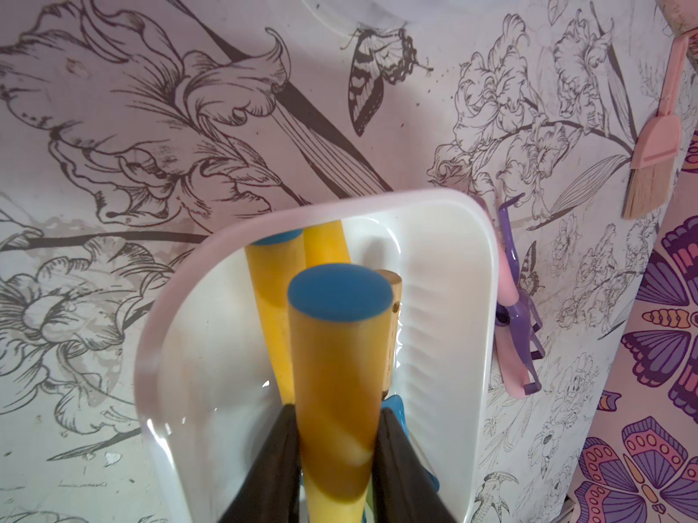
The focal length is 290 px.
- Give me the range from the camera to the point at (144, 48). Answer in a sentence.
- The depth of the point at (144, 48) is 11.1 cm.
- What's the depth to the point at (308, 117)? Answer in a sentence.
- The camera sees the point at (308, 117) at a depth of 15.1 cm.
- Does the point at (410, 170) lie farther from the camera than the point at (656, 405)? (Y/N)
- N
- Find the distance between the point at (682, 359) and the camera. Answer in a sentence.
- From the viewpoint of this photo, the point at (682, 359) is 48.1 cm away.
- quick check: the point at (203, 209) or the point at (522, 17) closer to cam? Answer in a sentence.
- Of the point at (203, 209) and the point at (522, 17), the one in front from the camera's view is the point at (203, 209).
